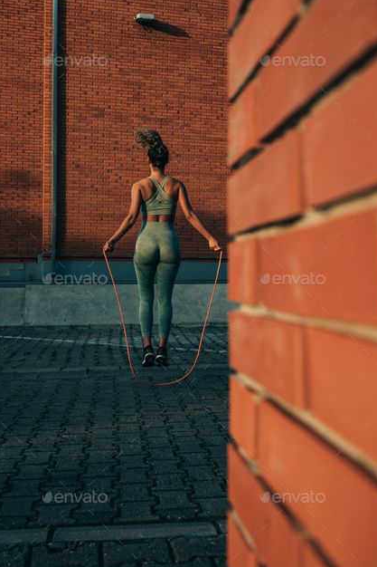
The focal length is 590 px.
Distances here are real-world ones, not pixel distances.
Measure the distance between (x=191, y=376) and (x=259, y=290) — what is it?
5.06 m

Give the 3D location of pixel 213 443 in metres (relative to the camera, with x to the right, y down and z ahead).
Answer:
(0.16, 0.99, 3.70)

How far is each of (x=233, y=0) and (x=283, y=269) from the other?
62cm

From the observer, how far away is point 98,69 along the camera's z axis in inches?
561

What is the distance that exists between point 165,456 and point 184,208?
11.3ft

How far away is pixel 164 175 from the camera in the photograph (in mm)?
6335

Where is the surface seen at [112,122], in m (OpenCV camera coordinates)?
(-1.85, -3.91, 14.36)

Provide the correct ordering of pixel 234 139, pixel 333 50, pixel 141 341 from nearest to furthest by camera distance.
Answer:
1. pixel 333 50
2. pixel 234 139
3. pixel 141 341

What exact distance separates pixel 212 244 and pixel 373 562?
5424 mm

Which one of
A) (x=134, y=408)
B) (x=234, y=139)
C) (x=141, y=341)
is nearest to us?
(x=234, y=139)

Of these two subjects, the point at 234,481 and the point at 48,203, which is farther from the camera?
the point at 48,203

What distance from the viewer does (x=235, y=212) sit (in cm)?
118

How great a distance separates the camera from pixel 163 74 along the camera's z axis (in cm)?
1476

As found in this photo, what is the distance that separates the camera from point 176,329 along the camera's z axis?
10919 mm

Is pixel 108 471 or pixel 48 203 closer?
pixel 108 471

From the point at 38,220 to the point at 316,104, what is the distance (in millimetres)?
15326

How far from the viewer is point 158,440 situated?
3.75m

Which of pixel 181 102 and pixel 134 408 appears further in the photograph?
pixel 181 102

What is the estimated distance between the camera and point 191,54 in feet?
49.0

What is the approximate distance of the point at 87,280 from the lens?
13.5 metres

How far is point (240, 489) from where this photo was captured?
46.5 inches

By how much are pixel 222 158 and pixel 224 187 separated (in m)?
0.77

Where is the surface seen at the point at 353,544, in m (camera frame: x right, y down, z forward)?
(0.18, 0.29, 0.67)
